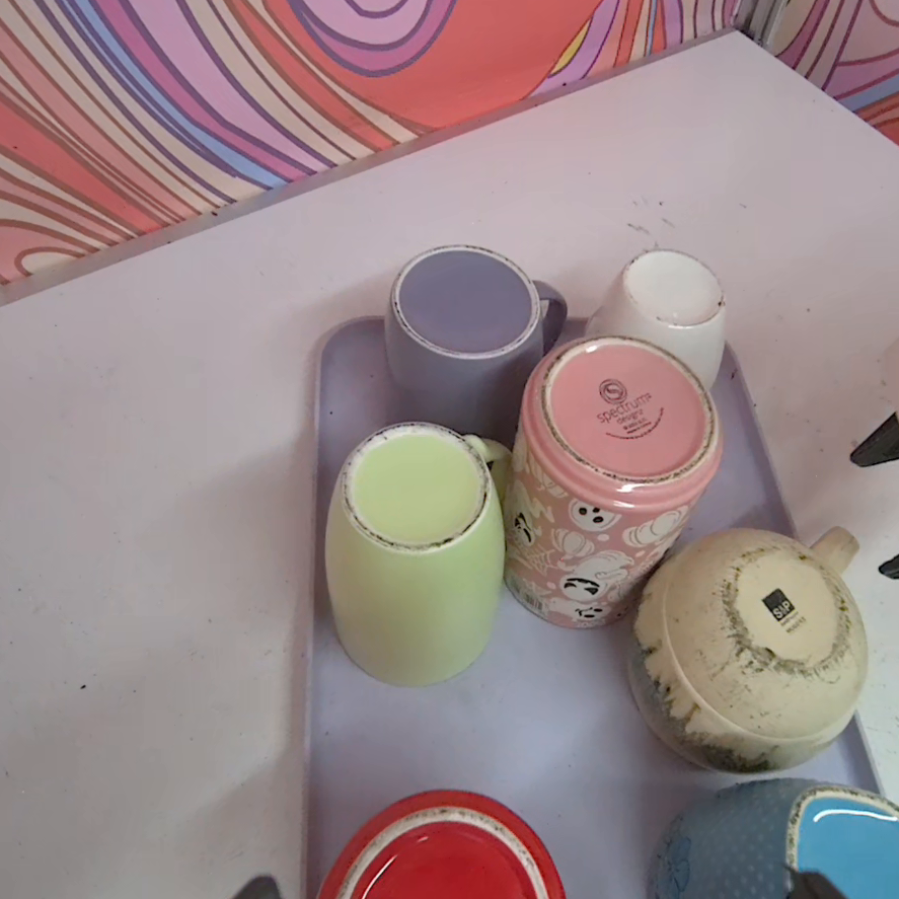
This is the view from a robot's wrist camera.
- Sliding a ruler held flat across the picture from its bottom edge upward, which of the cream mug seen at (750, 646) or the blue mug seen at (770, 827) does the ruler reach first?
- the blue mug
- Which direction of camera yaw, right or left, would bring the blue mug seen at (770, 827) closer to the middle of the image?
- right
